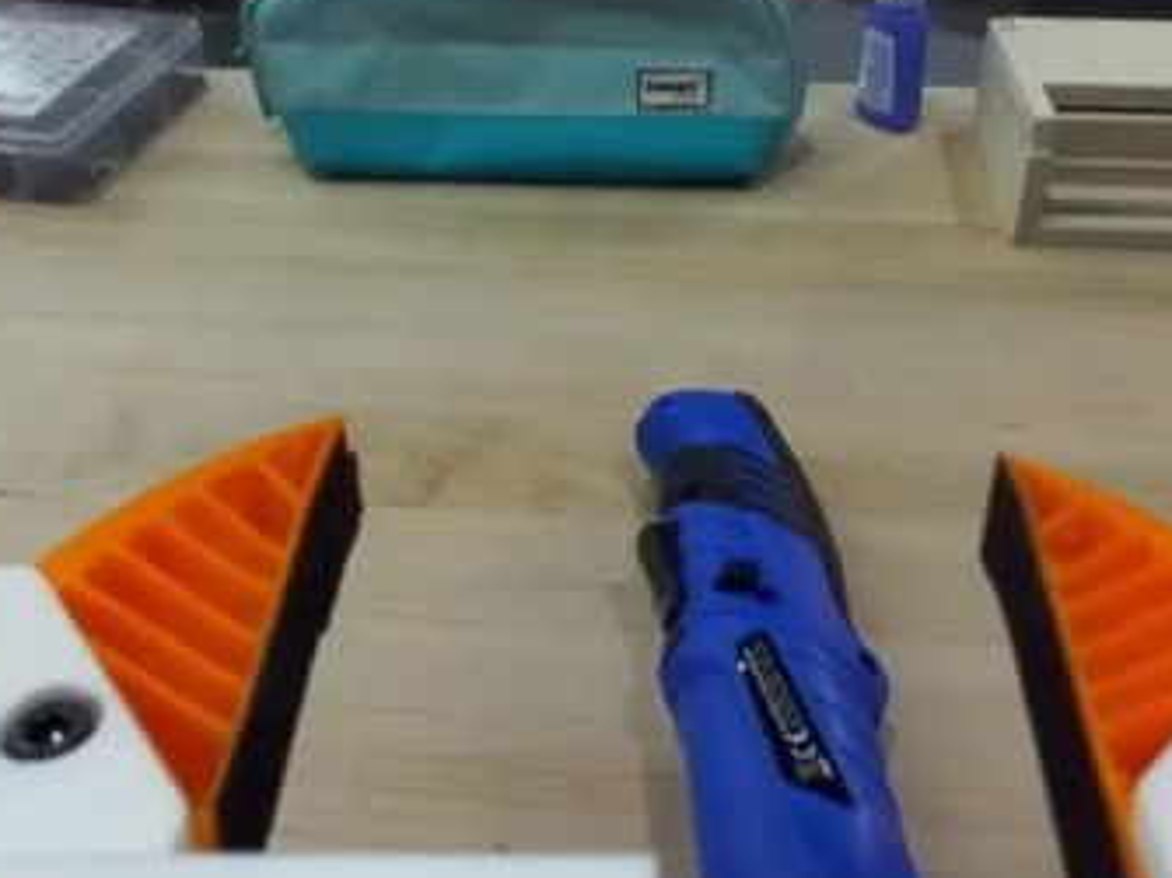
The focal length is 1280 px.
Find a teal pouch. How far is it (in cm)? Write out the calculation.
Location: (470, 54)
Opposite edges: (246, 55), (792, 55)
Size in pixels = 792 - 246 = 546 px
Actual size ≈ 24.0 cm
Depth = focal length × actual size / size in pixels = 1280 × 24.0 / 546 = 56.3 cm
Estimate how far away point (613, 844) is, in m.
0.315
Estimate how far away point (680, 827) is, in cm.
31.9
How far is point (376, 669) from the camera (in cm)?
35.8
